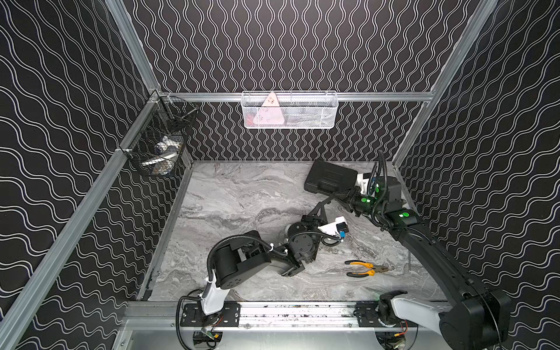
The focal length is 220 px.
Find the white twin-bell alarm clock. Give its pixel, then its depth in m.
(302, 245), 0.635 m
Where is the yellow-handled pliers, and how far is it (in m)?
(373, 268), 0.858 m
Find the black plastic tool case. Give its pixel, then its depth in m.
(323, 178), 1.090 m
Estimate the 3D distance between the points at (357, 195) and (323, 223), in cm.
14.3
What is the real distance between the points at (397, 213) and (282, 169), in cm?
70.6
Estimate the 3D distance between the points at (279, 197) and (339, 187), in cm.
29.8
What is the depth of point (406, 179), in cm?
118.6
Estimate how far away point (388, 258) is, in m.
0.891
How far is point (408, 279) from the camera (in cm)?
84.5
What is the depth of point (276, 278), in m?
0.841
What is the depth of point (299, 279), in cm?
84.2
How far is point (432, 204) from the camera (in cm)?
97.6
